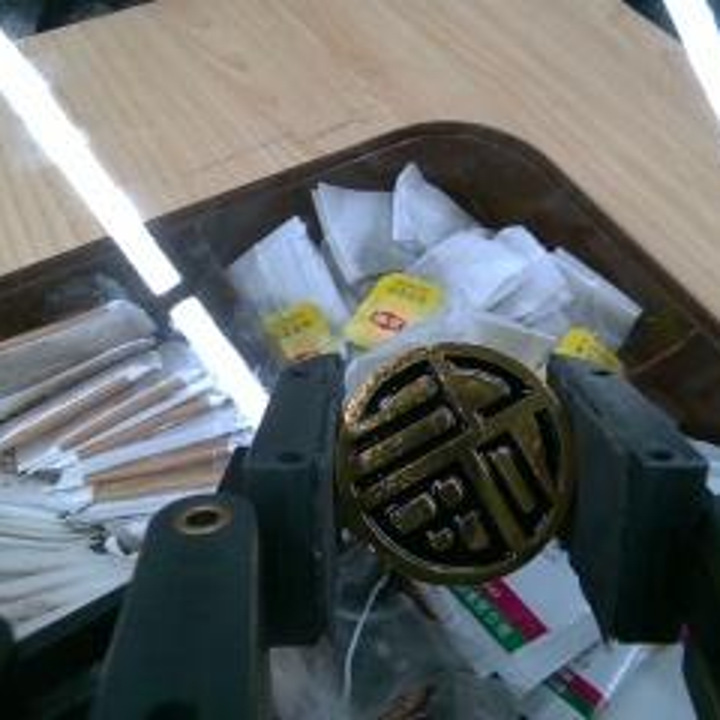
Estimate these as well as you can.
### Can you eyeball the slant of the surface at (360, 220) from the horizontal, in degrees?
20

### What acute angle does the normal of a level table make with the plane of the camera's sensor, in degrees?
58

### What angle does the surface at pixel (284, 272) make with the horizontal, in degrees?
31

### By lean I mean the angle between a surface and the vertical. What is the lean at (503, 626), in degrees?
58

